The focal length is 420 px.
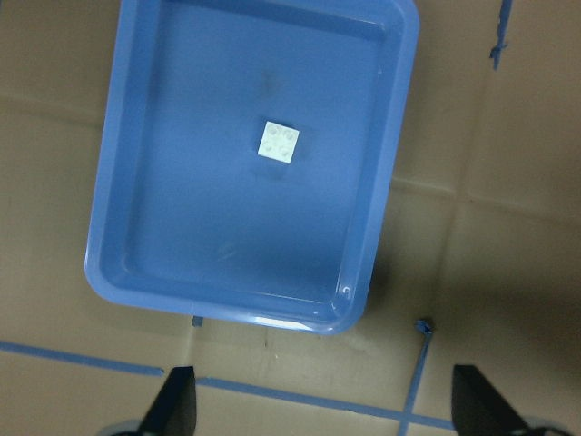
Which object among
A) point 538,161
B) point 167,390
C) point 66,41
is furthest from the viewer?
point 538,161

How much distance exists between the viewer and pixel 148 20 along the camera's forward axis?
384 millimetres

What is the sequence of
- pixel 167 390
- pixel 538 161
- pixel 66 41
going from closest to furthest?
pixel 167 390, pixel 66 41, pixel 538 161

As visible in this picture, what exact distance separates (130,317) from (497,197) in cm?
39.6

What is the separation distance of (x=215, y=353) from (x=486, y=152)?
0.346 metres

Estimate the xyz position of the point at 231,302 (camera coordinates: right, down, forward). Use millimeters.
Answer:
(-59, 79, 404)

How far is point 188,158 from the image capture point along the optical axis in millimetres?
413

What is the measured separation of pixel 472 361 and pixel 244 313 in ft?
0.829

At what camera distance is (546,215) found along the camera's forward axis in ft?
1.448

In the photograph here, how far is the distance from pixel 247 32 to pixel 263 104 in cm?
6.9

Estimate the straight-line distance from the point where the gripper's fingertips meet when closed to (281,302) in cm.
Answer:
26.3

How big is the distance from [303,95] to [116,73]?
0.172 meters

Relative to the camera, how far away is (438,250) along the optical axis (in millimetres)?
438

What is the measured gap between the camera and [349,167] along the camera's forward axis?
42.3 centimetres

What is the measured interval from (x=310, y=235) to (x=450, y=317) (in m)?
0.173

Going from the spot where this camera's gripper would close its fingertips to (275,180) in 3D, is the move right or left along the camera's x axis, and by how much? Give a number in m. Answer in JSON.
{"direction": "left", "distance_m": 0.030}

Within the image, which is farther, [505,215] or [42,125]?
[505,215]

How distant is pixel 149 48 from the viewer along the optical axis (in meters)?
0.392

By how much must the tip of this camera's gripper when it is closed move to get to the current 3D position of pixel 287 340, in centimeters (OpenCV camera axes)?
(-1.8, 6.7, 27.6)

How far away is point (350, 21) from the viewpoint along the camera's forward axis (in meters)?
0.410

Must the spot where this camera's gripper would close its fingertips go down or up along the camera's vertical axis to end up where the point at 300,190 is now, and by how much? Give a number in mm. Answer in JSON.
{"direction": "up", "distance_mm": 87}

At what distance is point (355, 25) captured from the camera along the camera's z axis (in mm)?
411

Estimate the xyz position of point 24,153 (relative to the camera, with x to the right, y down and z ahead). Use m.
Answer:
(-0.258, -0.063, 0.405)

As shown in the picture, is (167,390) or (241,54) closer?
(167,390)

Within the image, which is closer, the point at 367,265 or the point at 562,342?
the point at 367,265

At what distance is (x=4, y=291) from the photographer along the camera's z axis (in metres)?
0.415

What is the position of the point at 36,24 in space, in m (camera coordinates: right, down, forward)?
(-0.241, -0.183, 0.394)
